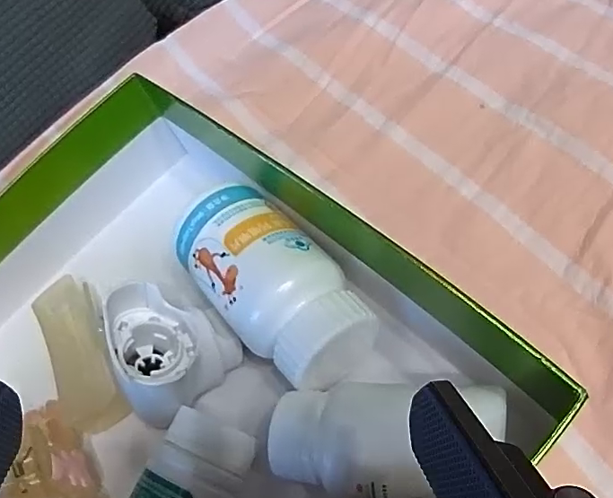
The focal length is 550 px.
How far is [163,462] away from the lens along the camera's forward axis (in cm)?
20.3

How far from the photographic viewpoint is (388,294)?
224mm

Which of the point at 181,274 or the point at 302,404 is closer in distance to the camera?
the point at 302,404

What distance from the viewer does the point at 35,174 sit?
0.268 metres

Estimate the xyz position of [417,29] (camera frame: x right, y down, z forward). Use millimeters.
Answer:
(74, -137, 329)

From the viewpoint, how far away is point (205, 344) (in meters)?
0.225

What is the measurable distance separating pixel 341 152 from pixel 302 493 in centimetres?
17.8

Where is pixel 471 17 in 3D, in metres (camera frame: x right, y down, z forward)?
(0.108, -0.143, 0.320)

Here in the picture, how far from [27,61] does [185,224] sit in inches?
8.19

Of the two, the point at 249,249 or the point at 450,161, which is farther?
the point at 450,161

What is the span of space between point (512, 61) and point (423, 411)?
24.8cm

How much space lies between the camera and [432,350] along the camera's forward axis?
22.4cm

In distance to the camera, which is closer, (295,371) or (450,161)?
(295,371)

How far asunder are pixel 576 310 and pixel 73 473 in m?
0.235

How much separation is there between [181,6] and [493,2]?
0.240m

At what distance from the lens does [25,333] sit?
291 mm

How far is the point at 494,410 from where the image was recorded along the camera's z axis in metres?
0.175

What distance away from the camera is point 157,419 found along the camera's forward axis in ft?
0.761

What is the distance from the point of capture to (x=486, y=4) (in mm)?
320

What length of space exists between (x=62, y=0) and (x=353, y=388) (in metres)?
0.324

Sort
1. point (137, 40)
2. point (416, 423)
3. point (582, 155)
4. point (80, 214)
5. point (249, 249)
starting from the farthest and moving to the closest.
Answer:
point (137, 40) → point (80, 214) → point (582, 155) → point (249, 249) → point (416, 423)

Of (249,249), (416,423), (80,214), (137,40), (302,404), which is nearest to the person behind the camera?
(416,423)

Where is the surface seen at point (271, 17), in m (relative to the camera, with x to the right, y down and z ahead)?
(-0.021, -0.165, 0.375)
